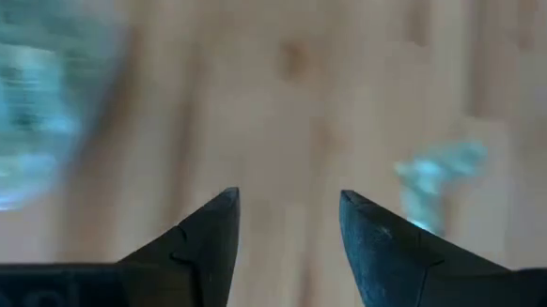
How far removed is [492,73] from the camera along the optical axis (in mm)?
270

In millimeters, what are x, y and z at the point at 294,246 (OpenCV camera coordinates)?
(16, 69, 227)

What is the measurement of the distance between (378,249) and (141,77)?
206 millimetres

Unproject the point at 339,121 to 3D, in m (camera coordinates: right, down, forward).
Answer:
(0.052, -0.025, 0.242)

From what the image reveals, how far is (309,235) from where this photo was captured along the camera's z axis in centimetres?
23.0

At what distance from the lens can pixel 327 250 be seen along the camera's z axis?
0.758ft

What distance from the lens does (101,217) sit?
207 millimetres

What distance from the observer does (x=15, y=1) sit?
16.9 centimetres

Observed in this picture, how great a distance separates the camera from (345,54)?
24.9 cm

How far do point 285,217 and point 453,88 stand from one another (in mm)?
181

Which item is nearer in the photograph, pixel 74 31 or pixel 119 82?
pixel 74 31

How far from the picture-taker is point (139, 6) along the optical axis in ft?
0.742

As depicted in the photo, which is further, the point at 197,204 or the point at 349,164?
the point at 349,164

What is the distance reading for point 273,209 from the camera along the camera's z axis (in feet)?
0.746

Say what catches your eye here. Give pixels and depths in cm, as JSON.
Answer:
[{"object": "loose sachets", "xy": [438, 174], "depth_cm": 24.5}, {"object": "bowl", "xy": [20, 103], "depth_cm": 16.7}]

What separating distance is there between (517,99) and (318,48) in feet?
0.606

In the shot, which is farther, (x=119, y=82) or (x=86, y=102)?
(x=119, y=82)

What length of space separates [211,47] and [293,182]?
0.397ft
